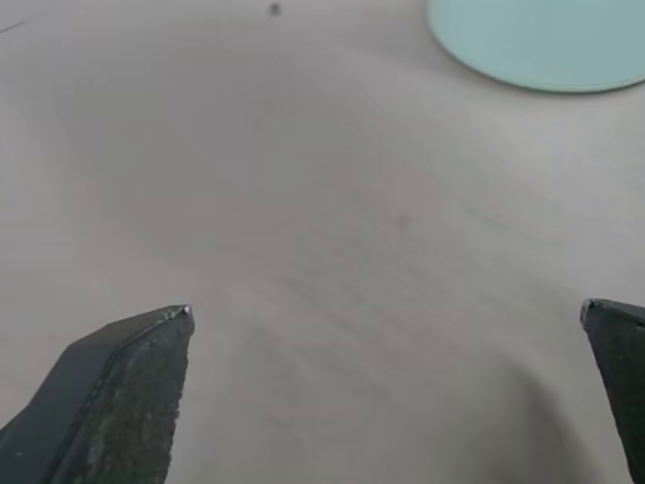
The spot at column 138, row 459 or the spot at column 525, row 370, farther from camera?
spot at column 525, row 370

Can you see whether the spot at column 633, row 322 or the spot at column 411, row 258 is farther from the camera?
spot at column 411, row 258

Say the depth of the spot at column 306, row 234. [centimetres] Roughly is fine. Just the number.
15

